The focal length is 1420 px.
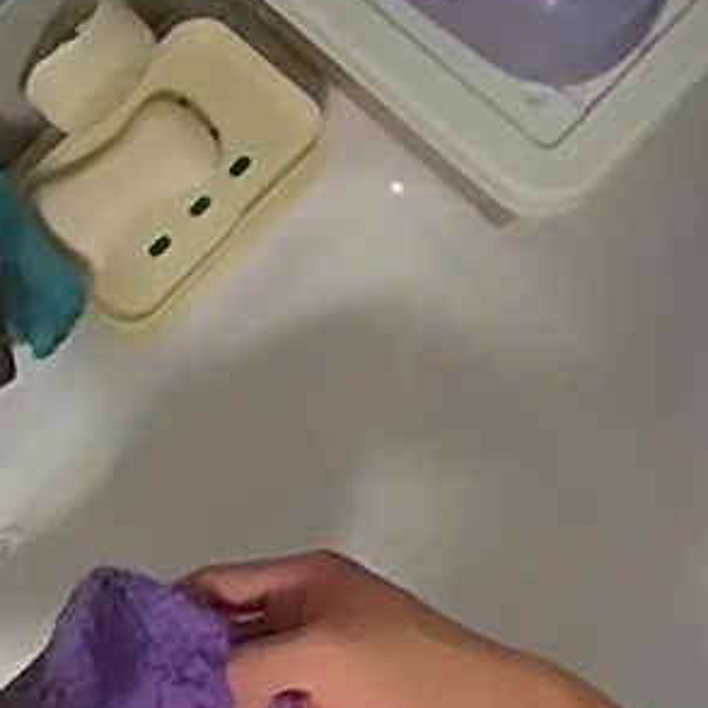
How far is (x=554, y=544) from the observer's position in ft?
2.472

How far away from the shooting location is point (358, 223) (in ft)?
2.238

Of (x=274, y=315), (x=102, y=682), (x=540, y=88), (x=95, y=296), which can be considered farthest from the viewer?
(x=274, y=315)

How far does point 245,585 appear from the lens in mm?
512

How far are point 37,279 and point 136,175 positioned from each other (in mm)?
67

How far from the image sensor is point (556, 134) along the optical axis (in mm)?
544

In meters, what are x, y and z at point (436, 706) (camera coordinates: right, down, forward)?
(0.027, 0.117, 0.471)

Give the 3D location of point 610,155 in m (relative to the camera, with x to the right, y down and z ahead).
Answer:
(0.097, -0.075, 0.543)

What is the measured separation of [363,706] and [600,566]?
29.5cm

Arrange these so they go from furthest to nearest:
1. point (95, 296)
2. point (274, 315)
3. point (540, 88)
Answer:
point (274, 315), point (95, 296), point (540, 88)

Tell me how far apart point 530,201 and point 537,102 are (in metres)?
0.041

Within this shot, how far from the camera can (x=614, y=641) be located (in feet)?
2.466

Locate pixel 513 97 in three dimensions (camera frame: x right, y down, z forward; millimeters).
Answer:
(62, -99, 551)

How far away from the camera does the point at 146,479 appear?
0.761 metres

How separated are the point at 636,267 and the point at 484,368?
93mm

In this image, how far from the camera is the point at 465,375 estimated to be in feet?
2.424

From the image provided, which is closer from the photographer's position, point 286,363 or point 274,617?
point 274,617

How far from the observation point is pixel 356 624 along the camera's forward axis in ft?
1.566

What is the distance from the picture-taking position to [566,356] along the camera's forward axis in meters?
0.716

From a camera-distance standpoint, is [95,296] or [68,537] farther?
[68,537]

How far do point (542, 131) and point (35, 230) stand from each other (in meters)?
0.212

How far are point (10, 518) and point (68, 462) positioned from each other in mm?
38

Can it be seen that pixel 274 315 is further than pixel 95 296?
Yes
